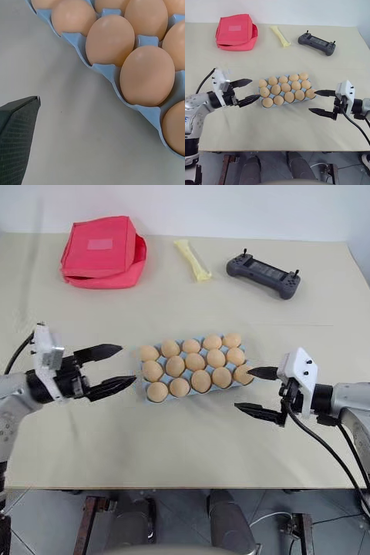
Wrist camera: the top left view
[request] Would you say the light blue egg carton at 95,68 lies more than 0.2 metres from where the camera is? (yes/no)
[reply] No.
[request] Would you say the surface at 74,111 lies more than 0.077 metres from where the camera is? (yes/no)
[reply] Yes.
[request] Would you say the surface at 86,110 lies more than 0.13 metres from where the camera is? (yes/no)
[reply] Yes.
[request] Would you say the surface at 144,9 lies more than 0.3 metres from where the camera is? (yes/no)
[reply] No.
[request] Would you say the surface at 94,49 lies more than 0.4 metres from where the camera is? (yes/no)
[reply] No.
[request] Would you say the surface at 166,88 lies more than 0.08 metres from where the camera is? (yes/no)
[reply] Yes.
